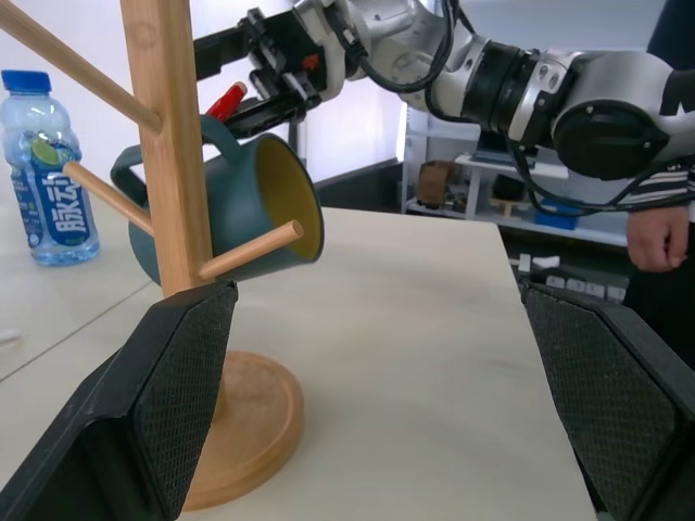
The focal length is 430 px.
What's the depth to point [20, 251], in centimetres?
Approximately 53.1 cm.

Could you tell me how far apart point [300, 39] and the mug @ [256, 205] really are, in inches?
That's roughly 5.5 in.

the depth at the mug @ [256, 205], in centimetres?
Roughly 22.2 cm from the viewpoint.

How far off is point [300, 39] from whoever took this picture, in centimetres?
The camera is 28.8 cm from point [300, 39].

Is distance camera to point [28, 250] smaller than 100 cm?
yes

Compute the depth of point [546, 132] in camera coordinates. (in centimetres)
Its depth is about 32.2 cm.

